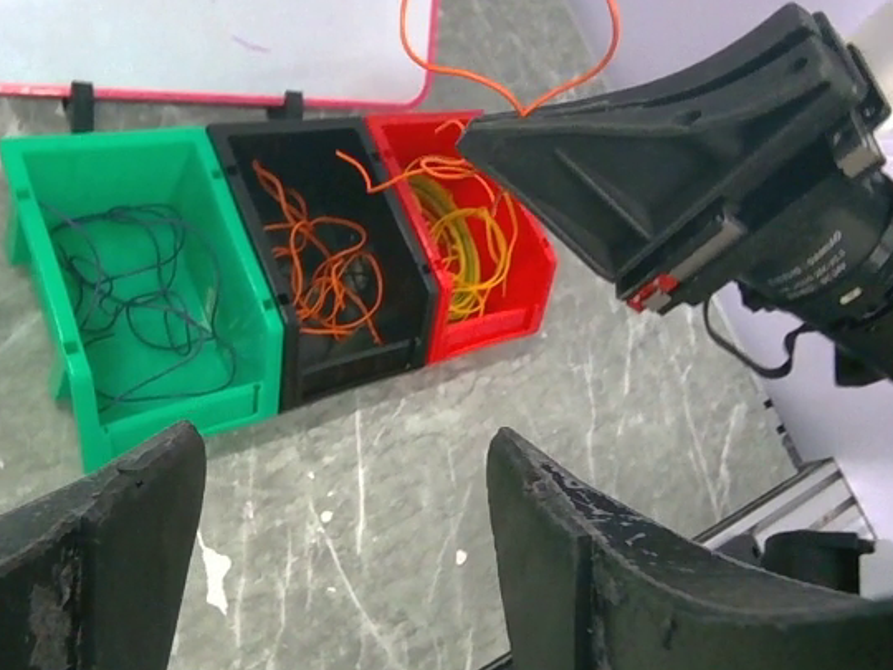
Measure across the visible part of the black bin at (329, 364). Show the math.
True span ≈ 18.1 cm
Edge pixels: (299, 121), (368, 381)
Span in pixels = √((368 − 299)² + (381 − 121)²) = 269 px
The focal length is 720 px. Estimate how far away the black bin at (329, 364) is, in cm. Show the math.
Depth = focal length × true span / span in pixels = 720 × 18.1 / 269 = 48.4 cm
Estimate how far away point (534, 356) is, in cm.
61.2
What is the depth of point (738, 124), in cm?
22.7
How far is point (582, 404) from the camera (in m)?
0.62
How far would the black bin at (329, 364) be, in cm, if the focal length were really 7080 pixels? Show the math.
Depth = focal length × true span / span in pixels = 7080 × 18.1 / 269 = 476.4 cm
